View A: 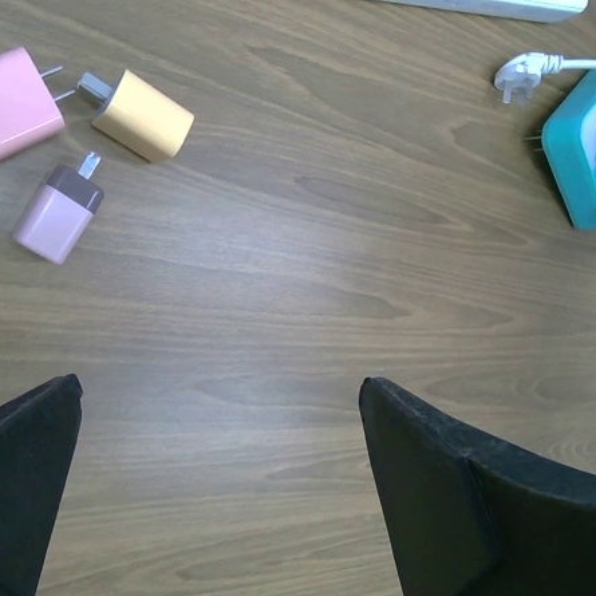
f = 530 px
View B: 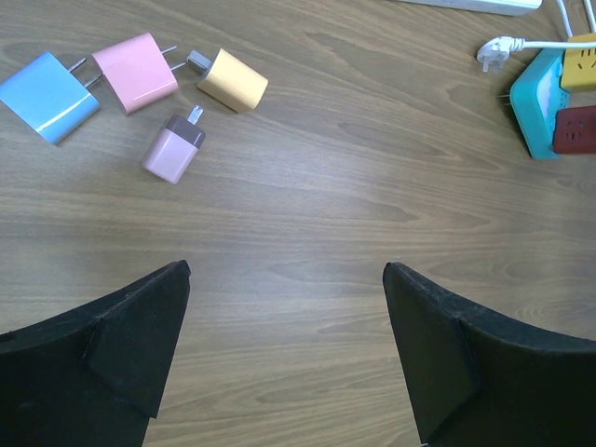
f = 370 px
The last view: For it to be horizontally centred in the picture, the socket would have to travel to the left.
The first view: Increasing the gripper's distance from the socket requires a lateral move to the left.
